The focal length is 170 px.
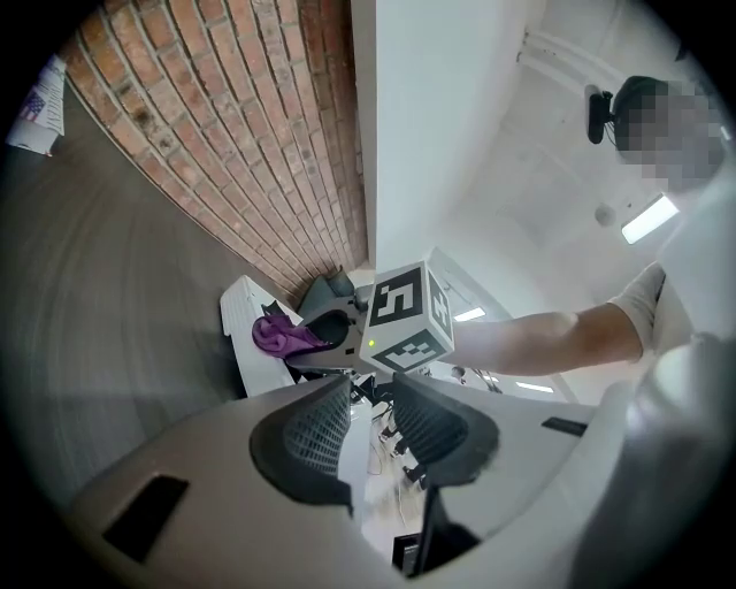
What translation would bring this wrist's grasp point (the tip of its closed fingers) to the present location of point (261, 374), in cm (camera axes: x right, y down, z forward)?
(-15.1, 5.5, 8.2)

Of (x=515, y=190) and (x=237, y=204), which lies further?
(x=515, y=190)

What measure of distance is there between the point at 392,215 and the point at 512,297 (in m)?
1.617

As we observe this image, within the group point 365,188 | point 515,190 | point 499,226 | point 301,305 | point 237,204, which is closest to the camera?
point 237,204

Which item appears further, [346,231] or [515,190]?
[515,190]

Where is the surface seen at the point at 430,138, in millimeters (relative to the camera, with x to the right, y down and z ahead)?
(304, -786, 701)

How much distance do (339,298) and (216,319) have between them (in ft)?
0.811

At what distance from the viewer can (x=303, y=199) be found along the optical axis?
0.677 meters

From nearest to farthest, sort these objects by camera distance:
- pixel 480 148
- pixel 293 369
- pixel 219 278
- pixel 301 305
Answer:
1. pixel 293 369
2. pixel 219 278
3. pixel 301 305
4. pixel 480 148

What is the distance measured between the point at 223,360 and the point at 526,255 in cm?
271.9

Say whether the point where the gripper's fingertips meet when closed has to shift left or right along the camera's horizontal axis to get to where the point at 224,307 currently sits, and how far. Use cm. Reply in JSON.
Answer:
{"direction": "left", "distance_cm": 29.4}

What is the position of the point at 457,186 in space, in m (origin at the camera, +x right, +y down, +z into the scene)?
(0.871, -1.062, 1.517)

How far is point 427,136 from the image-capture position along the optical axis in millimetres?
674

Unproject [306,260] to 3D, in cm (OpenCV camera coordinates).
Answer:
(-38.8, -18.3, 99.8)

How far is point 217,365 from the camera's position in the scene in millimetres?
192

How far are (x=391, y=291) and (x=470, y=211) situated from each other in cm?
242.7

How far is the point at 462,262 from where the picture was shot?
175.4 centimetres

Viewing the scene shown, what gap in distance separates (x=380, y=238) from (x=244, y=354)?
1.105 metres

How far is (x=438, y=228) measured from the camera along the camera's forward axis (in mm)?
1887

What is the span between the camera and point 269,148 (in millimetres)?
419

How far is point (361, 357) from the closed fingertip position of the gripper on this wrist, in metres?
0.032

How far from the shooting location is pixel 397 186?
86.1 cm

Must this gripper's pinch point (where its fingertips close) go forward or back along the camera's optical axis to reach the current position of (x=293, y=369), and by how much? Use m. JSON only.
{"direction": "forward", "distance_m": 0.107}

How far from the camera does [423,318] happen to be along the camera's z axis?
0.120 meters

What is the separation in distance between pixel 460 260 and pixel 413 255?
1.800 feet

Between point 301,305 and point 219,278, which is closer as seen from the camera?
point 219,278

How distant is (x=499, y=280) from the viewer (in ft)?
5.515
